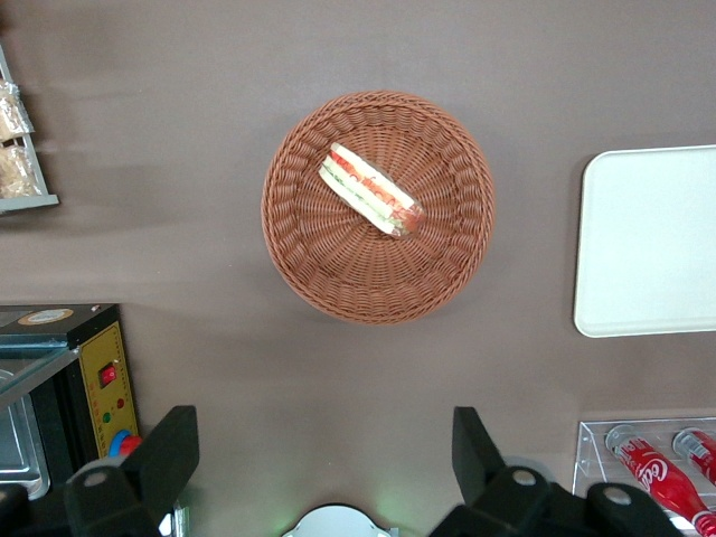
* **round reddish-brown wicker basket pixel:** (336, 280)
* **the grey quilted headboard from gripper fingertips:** not in the image
